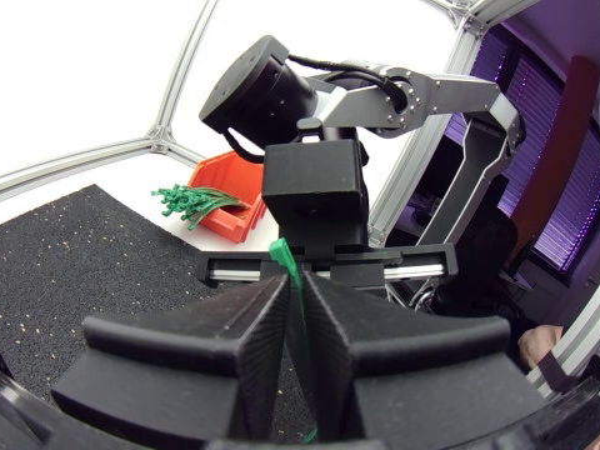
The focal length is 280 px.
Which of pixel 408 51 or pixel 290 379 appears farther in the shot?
pixel 408 51

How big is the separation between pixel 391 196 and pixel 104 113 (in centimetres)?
79.2

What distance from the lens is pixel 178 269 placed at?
413 mm

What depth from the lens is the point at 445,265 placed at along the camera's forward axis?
0.501ft

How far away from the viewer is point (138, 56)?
1.778 feet

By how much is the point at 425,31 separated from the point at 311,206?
2.527ft

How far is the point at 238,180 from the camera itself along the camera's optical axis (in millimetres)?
705

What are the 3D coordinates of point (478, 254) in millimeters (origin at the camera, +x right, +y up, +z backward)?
(896, -163, -1225)

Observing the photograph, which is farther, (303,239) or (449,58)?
(449,58)

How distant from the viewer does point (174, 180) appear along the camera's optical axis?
0.68 meters

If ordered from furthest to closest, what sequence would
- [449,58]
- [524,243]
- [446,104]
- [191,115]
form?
1. [524,243]
2. [191,115]
3. [449,58]
4. [446,104]

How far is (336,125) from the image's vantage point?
182 mm

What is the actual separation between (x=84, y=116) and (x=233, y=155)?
39.4 cm

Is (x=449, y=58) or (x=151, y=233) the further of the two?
(x=449, y=58)

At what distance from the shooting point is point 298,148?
0.402 ft

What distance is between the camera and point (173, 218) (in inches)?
21.18

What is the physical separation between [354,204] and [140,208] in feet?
1.71

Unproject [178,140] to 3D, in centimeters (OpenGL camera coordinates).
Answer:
(-39.3, 26.7, -82.5)

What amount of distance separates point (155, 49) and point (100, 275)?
617 mm

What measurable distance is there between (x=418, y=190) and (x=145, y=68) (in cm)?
171.9

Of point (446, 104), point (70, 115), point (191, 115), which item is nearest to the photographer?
point (446, 104)

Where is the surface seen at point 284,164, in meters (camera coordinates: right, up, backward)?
(-0.007, 0.026, -0.122)

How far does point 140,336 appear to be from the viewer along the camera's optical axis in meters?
0.04
